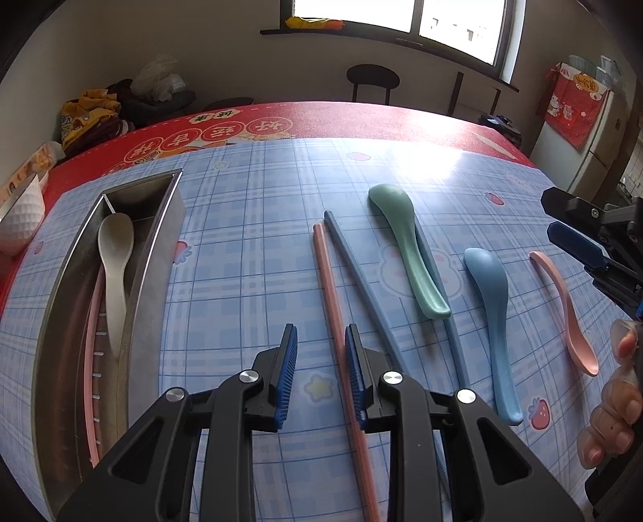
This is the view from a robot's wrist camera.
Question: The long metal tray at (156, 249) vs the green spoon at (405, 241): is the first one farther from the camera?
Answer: Nope.

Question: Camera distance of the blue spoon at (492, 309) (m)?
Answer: 0.140 m.

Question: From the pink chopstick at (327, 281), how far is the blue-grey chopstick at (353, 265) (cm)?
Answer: 2.3 cm.

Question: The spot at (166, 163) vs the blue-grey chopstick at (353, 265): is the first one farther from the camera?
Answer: Yep.

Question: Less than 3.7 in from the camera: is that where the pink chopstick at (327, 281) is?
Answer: Nope.

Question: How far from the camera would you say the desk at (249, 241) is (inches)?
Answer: 7.0 in.

